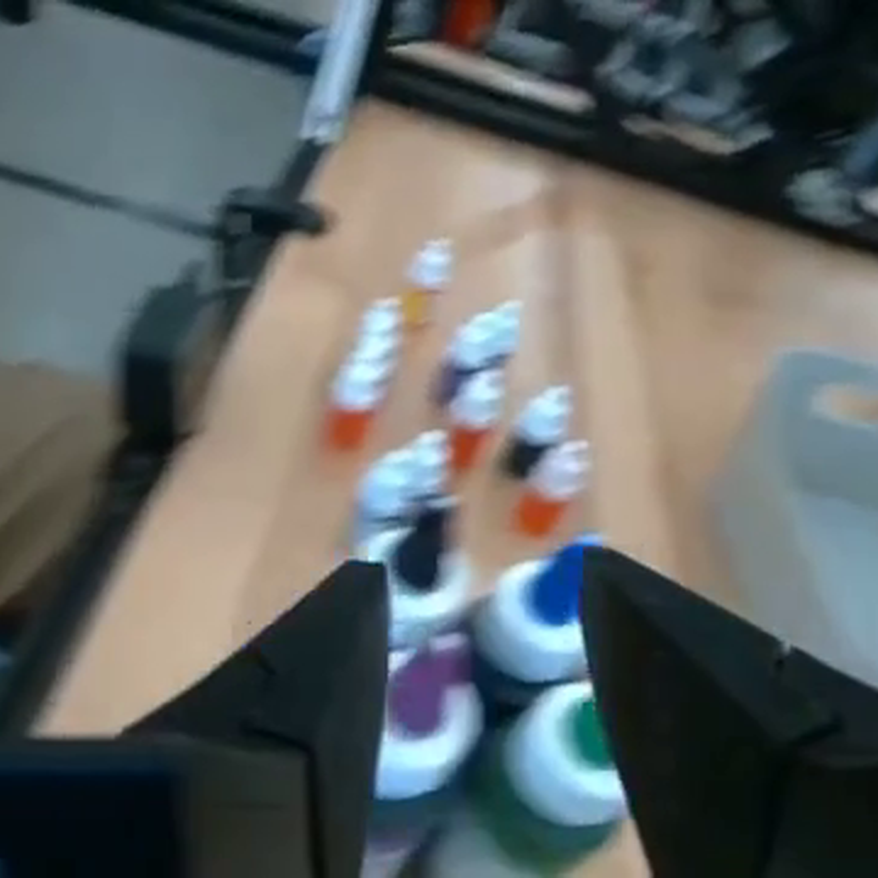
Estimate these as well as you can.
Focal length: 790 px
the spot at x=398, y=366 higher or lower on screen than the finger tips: higher
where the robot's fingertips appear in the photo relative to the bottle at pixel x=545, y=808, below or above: above
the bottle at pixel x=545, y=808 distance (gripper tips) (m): 0.09
